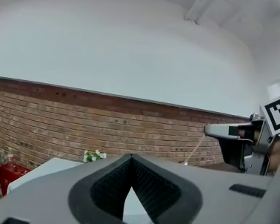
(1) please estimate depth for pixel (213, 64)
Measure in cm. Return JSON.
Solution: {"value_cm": 130.7}
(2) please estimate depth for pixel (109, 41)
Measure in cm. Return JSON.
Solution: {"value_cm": 96.1}
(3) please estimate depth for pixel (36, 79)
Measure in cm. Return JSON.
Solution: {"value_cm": 75.4}
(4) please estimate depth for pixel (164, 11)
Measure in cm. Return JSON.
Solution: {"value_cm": 120.0}
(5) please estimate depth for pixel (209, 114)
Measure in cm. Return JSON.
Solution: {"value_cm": 135.9}
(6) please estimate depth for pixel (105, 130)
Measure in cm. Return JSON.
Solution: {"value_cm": 102.5}
